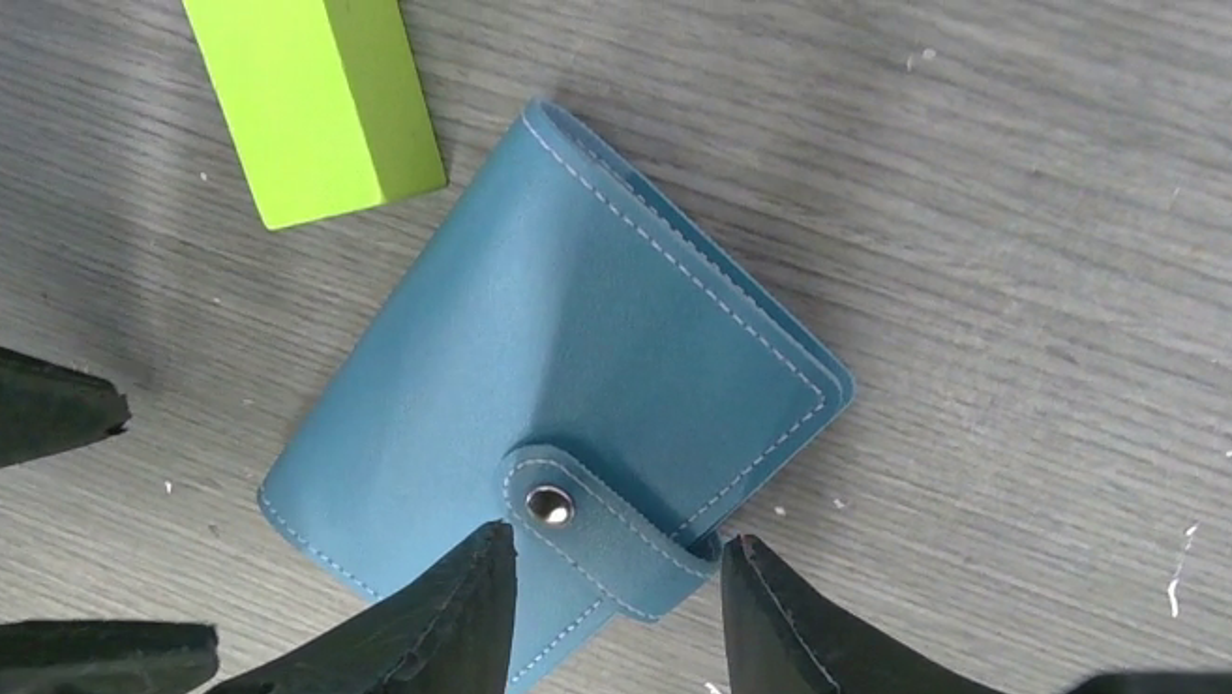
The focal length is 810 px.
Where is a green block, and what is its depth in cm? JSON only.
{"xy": [312, 104], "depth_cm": 13.1}
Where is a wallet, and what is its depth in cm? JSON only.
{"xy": [565, 415], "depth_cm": 15.0}
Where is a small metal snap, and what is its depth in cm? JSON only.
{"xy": [546, 503], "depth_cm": 15.5}
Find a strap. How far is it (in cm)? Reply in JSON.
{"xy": [612, 544], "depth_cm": 15.6}
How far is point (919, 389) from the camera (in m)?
0.153
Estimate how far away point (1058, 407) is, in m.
0.149
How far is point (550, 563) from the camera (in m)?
0.163
